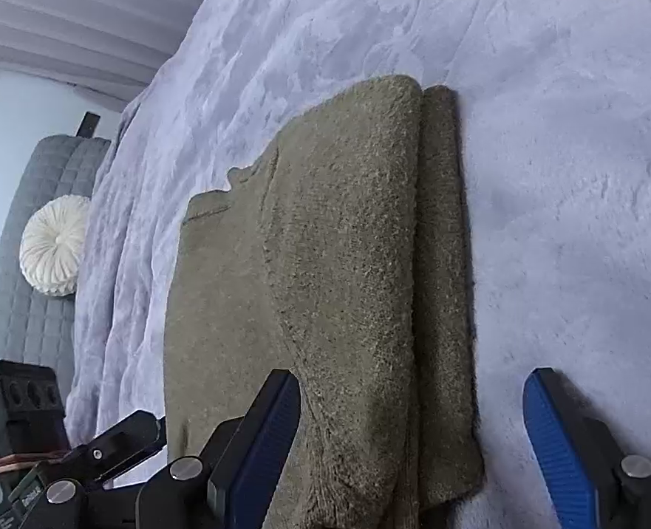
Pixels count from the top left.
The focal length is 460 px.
> Given the spot at (x=159, y=1) and the spot at (x=317, y=222), return the one farther from the camera.
I'd go with the spot at (x=159, y=1).
> Given the spot at (x=423, y=60) and the spot at (x=83, y=70), return the one farther from the camera.
I'd go with the spot at (x=83, y=70).
> Given the spot at (x=287, y=204) and the spot at (x=518, y=1), return the one farther from the camera.
I'd go with the spot at (x=287, y=204).
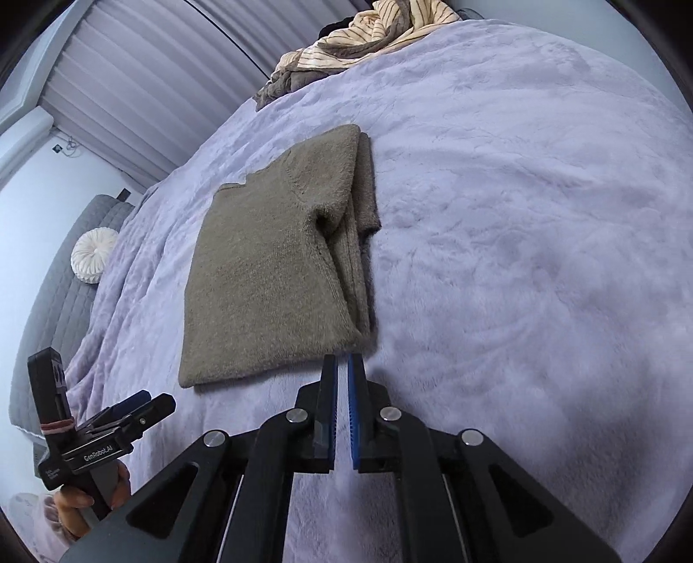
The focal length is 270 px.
> Given the spot at (x=300, y=128) and the spot at (x=270, y=206), return the one farther from the camera.
I'd go with the spot at (x=300, y=128).
> Given the spot at (x=160, y=366) and the spot at (x=277, y=397), return the one farther from the camera.
I'd go with the spot at (x=160, y=366).
> Given the spot at (x=265, y=444) and the spot at (x=262, y=288), return the one farther from the camera.
I'd go with the spot at (x=262, y=288).
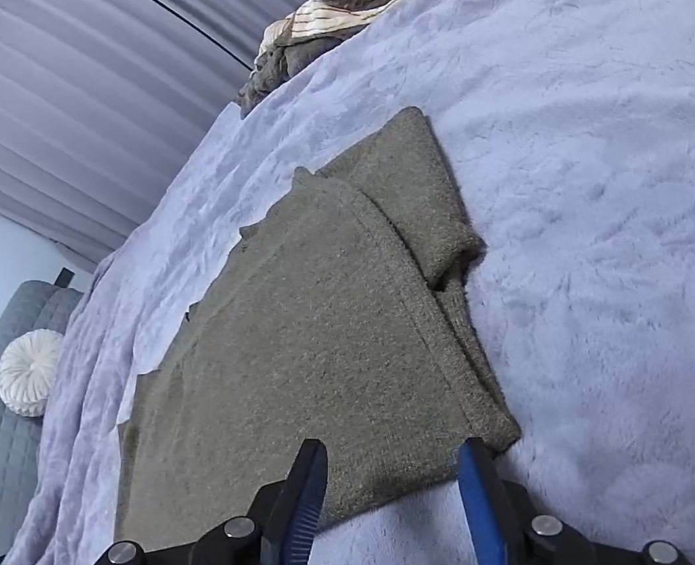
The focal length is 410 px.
> Given the spot at (x=393, y=234) and the spot at (x=636, y=156), return the one farther from the camera.
I'd go with the spot at (x=393, y=234).
> Given the spot at (x=179, y=130) and the spot at (x=510, y=402), return the one farther from the camera.
I'd go with the spot at (x=179, y=130).
> Given the spot at (x=383, y=519) and the spot at (x=565, y=399), return the one farther from the camera.
I'd go with the spot at (x=383, y=519).
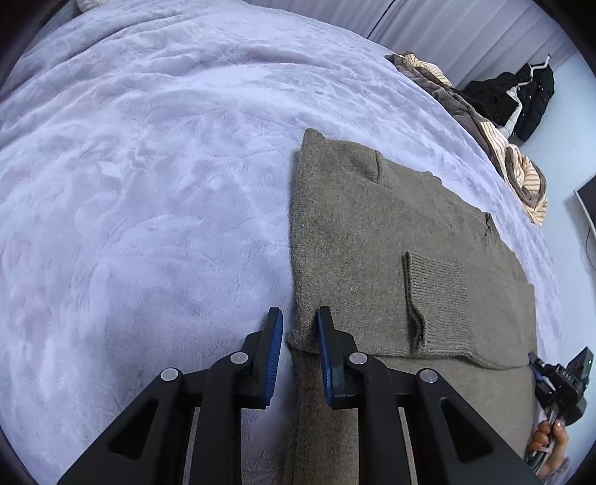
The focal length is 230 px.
> Given the spot at (x=131, y=106) and the spot at (x=117, y=361), return the one farther from the camera.
I'd go with the spot at (x=131, y=106).
> Given the spot at (x=244, y=301) and the spot at (x=466, y=182), return the one farther from the camera.
I'd go with the spot at (x=466, y=182).
> Given the spot at (x=369, y=96) and the spot at (x=284, y=259), return the one farther from the camera.
I'd go with the spot at (x=369, y=96).
